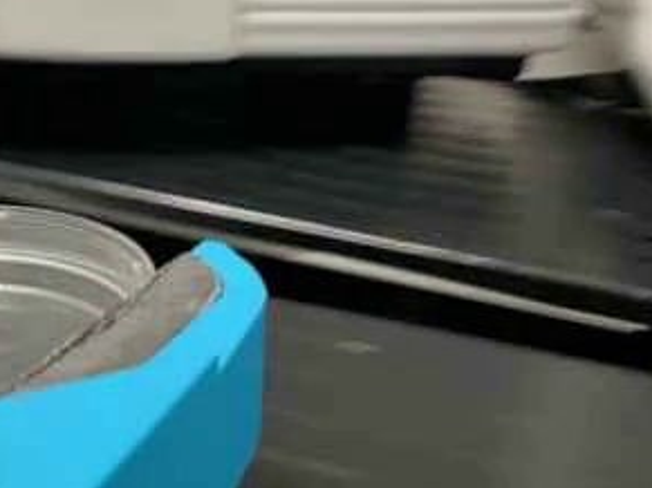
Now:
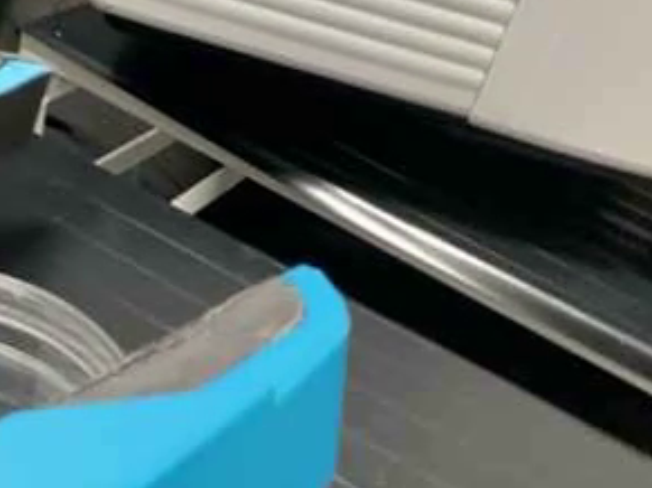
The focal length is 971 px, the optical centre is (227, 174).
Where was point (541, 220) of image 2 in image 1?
[124, 132]
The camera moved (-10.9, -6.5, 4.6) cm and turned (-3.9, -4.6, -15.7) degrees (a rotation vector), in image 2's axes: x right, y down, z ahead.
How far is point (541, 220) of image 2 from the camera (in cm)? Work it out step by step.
Same point in image 1: (124, 132)
Lens distortion: small
With the camera's turn undone = (124, 132) rotated by (3.9, 4.6, 15.7) degrees = (225, 51)
Disparity in x = 225 - 541 = -316 px
Pixels from centre = 225 - 227 = -2 px
Depth = (focal length * move right - pixels from centre * move ahead) / disparity = (971 * (-10.9) - (-2) * 4.6) / (-316) = (-10583.9 - (-9.2)) / (-316) = -10574.7 / (-316) = 33.5 cm
